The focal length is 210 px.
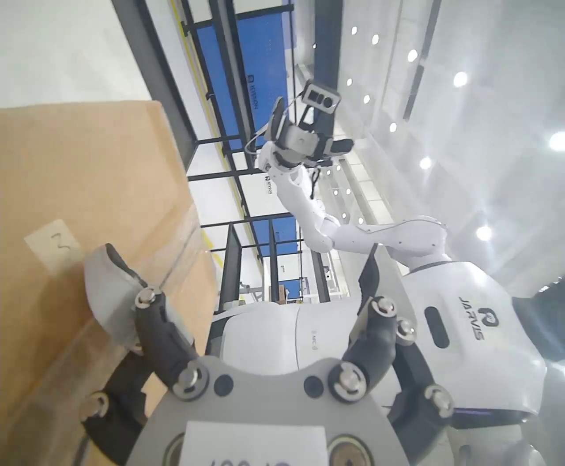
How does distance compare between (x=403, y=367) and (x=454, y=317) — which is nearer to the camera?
(x=403, y=367)

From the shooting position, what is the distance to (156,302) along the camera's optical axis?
7.7 cm

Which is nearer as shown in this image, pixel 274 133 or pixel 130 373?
pixel 130 373

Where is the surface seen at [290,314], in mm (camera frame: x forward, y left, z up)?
(506, -50, -186)

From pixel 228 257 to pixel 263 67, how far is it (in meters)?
2.255

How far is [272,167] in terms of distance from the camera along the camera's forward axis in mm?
476

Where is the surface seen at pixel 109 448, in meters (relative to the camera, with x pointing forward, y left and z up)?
(0.054, 0.047, -0.061)

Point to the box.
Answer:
[88, 176]

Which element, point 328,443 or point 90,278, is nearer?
point 328,443

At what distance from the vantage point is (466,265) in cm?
41.3

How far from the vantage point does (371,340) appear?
0.226 feet

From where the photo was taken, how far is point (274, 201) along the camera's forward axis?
3949mm

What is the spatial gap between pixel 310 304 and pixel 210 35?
9.315 feet

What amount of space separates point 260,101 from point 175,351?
3.112 meters

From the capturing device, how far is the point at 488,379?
0.935 feet

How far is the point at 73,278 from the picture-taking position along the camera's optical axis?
0.297 feet

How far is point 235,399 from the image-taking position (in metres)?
0.055

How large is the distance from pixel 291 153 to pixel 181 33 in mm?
2731
